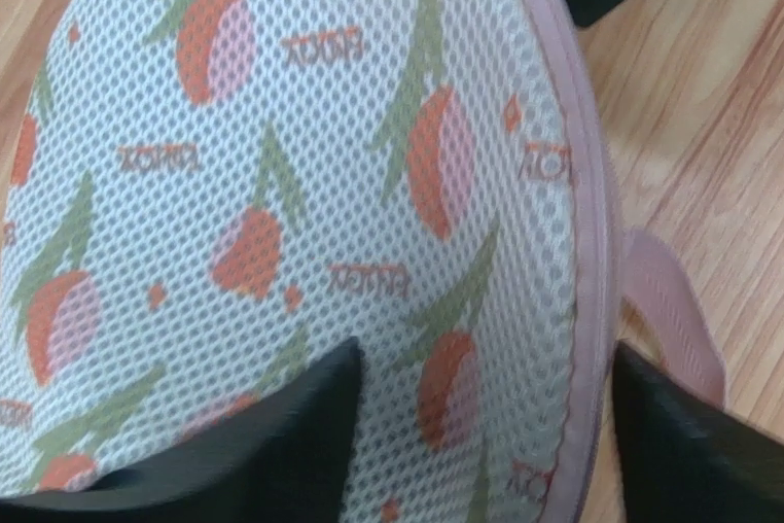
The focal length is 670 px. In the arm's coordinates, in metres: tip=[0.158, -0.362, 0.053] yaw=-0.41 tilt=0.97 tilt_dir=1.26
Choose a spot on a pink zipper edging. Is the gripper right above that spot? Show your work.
Pink zipper edging: pixel (590, 253)
Where the gripper would land: (485, 359)
Gap right in the image ≈ 0.022 m
Gap up in the image ≈ 0.018 m
Image right, in the arm's axes = (cos(yaw), sin(yaw)) = (cos(-0.41), sin(-0.41)) = (0.917, -0.399)
Image up, in the arm's axes = (-sin(yaw), cos(yaw)) = (0.399, 0.917)
Move = gap right × image right + gap up × image up = 0.022 × (0.917, -0.399) + 0.018 × (0.399, 0.917) = (0.027, 0.008) m
Goal = tip + move = (0.158, -0.362) + (0.027, 0.008) = (0.185, -0.354) m
Length of the move = √(0.027² + 0.008²) = 0.028 m
Lined up (within 0.02 m)? 0.028 ≥ 0.02, so no
